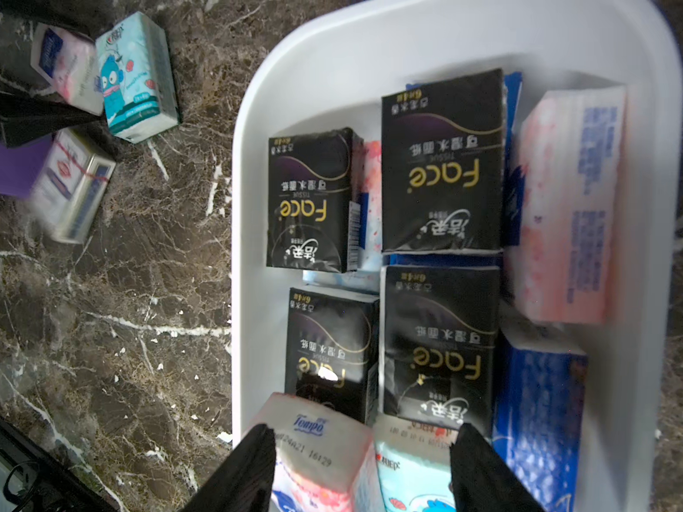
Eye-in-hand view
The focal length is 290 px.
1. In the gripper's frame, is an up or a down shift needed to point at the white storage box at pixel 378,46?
Up.
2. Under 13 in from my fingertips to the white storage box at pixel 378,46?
Yes.
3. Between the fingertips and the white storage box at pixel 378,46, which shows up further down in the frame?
The fingertips.
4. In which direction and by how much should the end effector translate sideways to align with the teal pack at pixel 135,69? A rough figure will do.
Left by 17 cm.
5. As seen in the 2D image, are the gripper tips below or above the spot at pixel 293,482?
Above.
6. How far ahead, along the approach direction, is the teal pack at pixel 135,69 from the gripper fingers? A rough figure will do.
20 cm.
